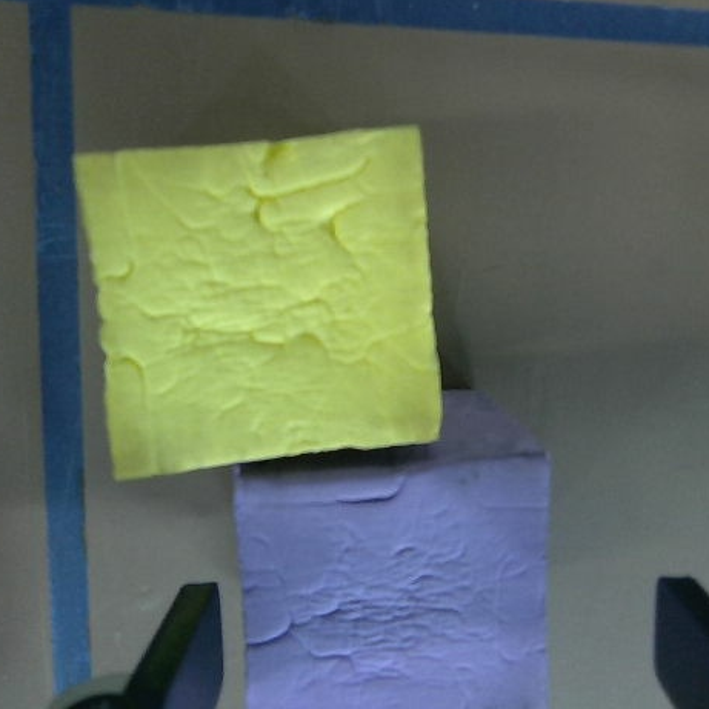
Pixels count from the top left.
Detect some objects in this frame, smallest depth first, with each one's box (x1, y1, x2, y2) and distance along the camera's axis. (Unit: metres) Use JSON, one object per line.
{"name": "yellow cube", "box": [75, 126, 441, 478], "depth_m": 0.129}
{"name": "purple cube", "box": [235, 391, 551, 709], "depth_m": 0.141}

